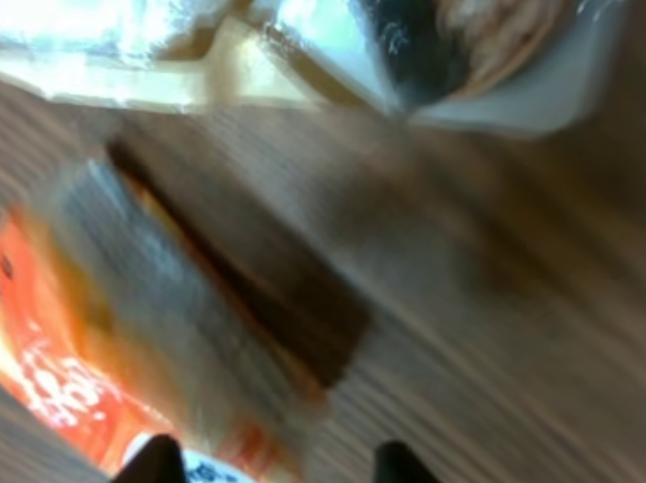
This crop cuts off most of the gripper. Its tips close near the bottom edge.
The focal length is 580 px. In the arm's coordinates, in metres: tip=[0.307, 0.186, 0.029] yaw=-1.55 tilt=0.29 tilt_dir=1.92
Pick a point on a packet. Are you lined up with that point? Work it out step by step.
Packet: at (90, 309)
Where the gripper would land: (338, 339)
Offset right in the image ~ -0.043 m
Offset up in the image ~ 0.015 m
Image right, in the arm's axes = (cos(yaw), sin(yaw)) = (cos(-1.55), sin(-1.55)) = (0.021, -1.000)
Image up, in the arm's axes = (-sin(yaw), cos(yaw)) = (1.000, 0.021)
Move = offset right * image right + offset up * image up = -0.043 * (0.021, -1.000) + 0.015 * (1.000, 0.021) = (0.014, 0.043) m
Goal = tip + move = (0.307, 0.186) + (0.014, 0.043) = (0.321, 0.229) m
Length of the move = sqrt(0.014**2 + 0.043**2) = 0.045 m
Lined up (within 0.02 m)? 0.045 >= 0.02, so no
